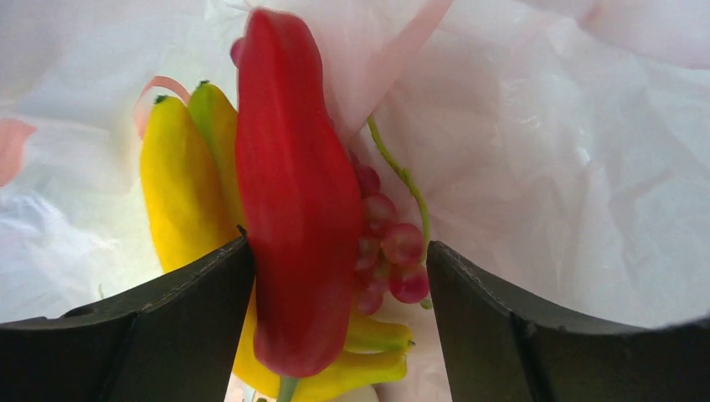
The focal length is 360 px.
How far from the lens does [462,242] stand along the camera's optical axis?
172 mm

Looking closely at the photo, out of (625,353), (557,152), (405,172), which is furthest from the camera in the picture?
(405,172)

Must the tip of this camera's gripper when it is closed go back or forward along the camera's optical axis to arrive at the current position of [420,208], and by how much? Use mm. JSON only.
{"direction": "forward", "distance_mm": 27}

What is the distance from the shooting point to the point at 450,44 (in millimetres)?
155

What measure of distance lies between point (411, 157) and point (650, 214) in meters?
0.10

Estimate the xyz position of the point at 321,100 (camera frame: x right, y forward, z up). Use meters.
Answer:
(-0.011, 0.130, 0.037)

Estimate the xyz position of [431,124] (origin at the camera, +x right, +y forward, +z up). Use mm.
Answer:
(36, 167, 37)

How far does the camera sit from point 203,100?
0.474 feet

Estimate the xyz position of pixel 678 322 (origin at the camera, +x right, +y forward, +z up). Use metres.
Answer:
(0.123, 0.135, -0.044)

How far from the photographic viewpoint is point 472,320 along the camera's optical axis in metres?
0.09

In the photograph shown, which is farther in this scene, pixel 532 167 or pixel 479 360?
pixel 532 167

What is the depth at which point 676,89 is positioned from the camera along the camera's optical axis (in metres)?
0.12

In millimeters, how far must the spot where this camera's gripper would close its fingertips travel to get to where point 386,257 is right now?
22

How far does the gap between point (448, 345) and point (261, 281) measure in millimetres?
68

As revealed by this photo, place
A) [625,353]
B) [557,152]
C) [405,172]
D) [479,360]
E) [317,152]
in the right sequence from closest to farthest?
1. [625,353]
2. [479,360]
3. [317,152]
4. [557,152]
5. [405,172]

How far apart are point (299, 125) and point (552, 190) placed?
10.6 cm

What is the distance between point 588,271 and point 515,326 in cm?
10.4

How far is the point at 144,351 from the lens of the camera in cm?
7.3

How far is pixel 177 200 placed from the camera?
0.14m

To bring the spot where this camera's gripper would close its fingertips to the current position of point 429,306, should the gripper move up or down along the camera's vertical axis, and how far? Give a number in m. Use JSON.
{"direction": "down", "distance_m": 0.033}

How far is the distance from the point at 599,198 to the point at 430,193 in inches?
2.68

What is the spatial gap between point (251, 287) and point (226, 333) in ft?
0.09

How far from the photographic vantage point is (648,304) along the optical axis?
5.56 inches

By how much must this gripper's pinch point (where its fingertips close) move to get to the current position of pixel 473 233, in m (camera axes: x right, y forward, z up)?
(0.061, 0.020, 0.004)

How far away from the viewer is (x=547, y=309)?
0.256 feet

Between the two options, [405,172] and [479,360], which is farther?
[405,172]

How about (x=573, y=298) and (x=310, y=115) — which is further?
(x=573, y=298)
